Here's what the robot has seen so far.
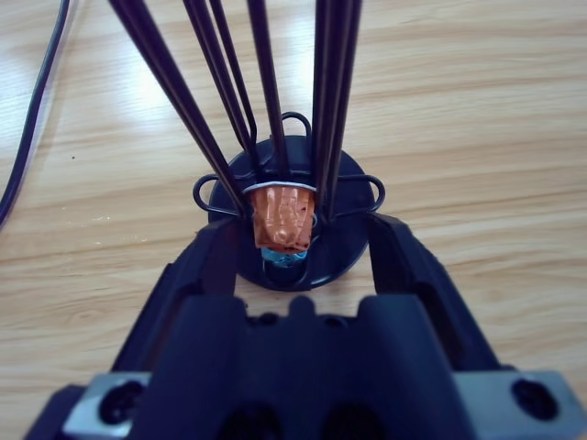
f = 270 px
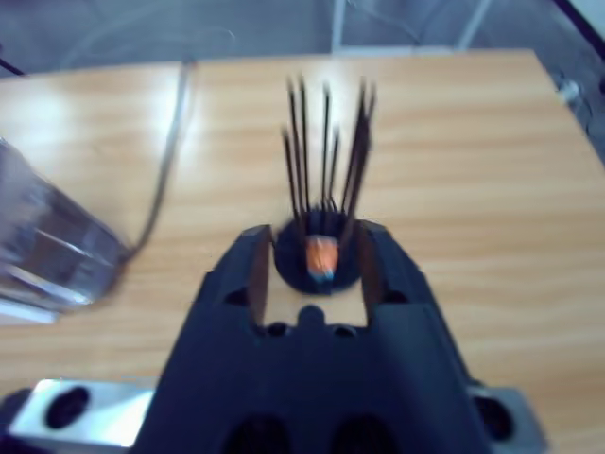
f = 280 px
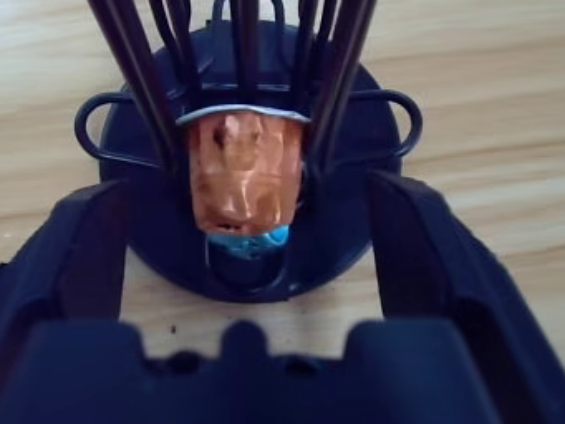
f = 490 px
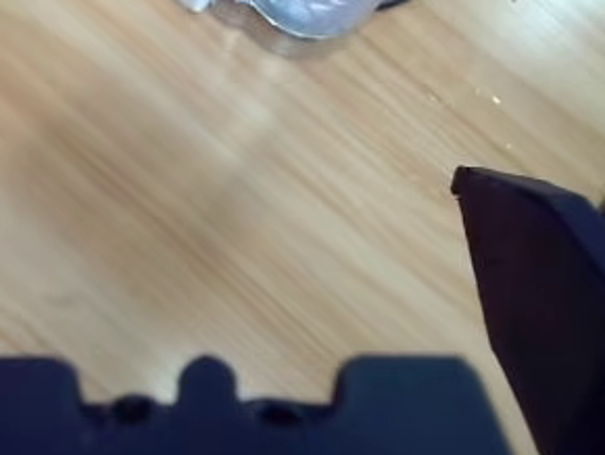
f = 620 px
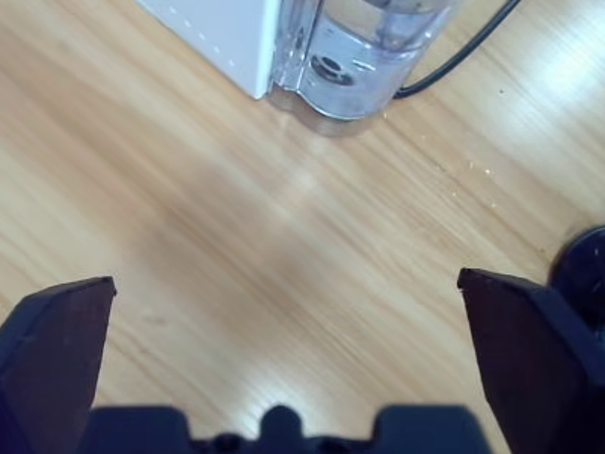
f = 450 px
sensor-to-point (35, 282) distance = 26.4 cm
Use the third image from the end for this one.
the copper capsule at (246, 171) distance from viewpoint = 10.8 cm
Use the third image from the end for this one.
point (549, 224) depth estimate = 18.6 cm
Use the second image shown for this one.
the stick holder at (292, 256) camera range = 31.3 cm
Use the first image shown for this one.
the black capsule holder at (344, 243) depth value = 17.1 cm
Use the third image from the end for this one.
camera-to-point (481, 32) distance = 20.7 cm
